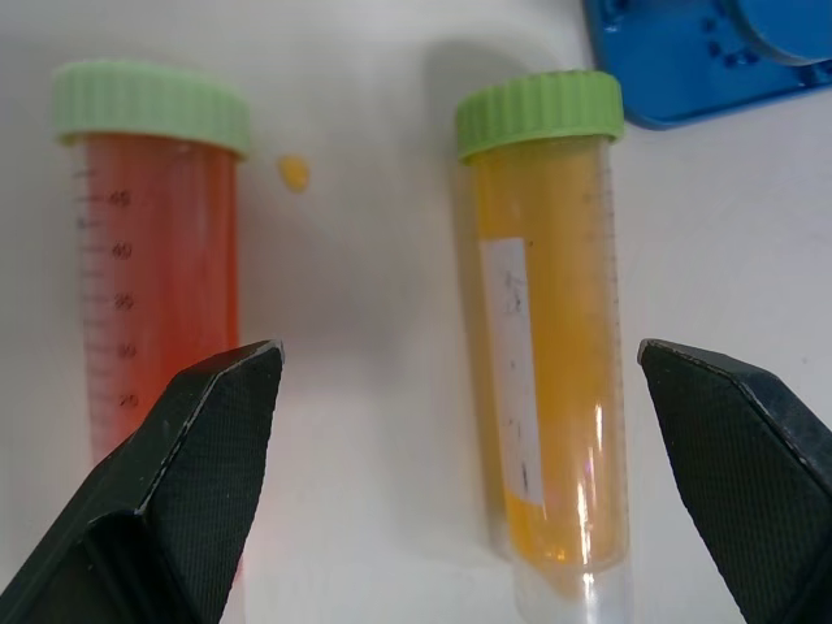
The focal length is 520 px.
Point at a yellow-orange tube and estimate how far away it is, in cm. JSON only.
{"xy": [554, 351], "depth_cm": 11.0}
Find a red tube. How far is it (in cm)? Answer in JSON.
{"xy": [160, 272], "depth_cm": 10.0}
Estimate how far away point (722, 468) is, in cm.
7.4
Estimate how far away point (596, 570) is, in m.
0.118
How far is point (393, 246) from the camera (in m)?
0.127
